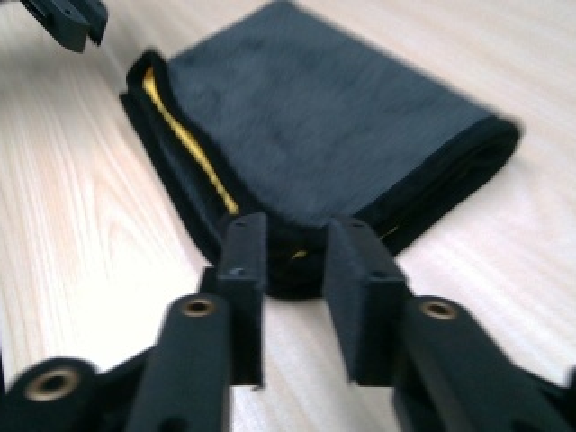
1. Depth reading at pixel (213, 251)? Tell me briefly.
7.1 inches.
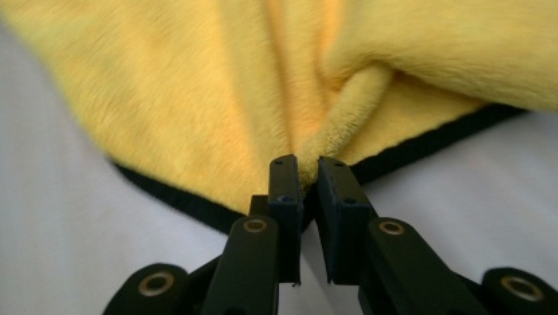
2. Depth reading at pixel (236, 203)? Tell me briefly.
4.3 inches.
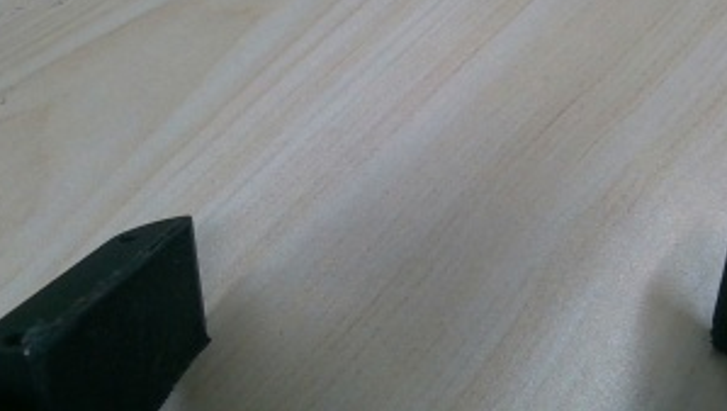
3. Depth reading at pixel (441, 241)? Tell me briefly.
4.2 inches.
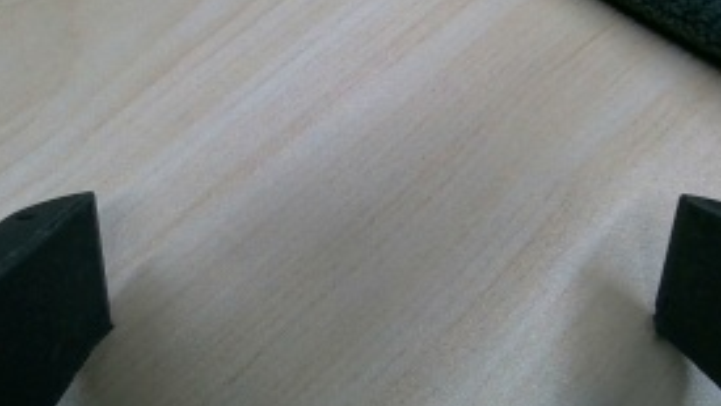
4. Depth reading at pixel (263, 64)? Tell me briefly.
4.7 inches.
